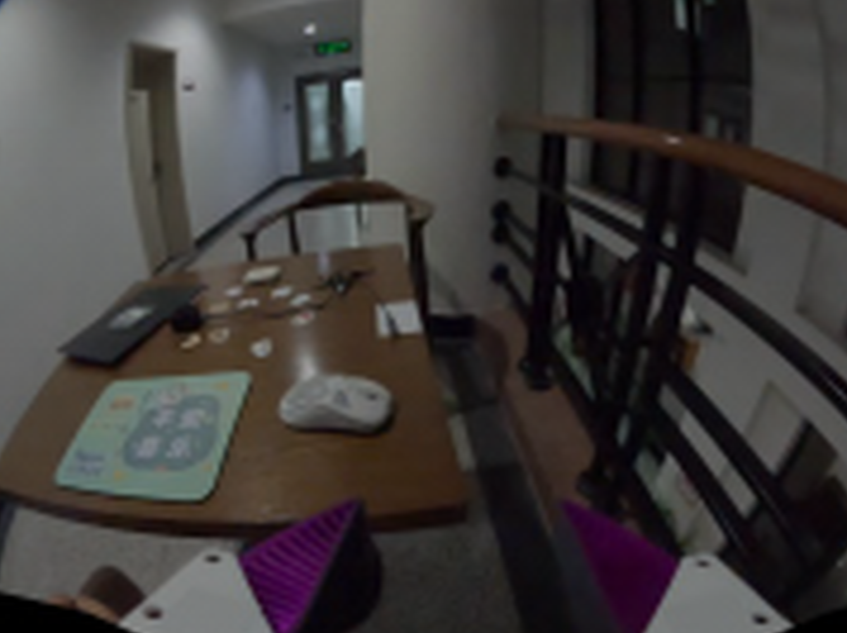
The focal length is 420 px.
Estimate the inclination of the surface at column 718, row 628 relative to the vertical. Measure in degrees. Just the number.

63

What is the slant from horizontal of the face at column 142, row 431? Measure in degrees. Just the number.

1

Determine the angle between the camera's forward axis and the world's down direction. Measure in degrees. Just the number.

63

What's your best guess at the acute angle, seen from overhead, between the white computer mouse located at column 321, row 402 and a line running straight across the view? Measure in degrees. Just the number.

1

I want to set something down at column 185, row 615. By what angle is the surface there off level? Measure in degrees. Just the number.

28

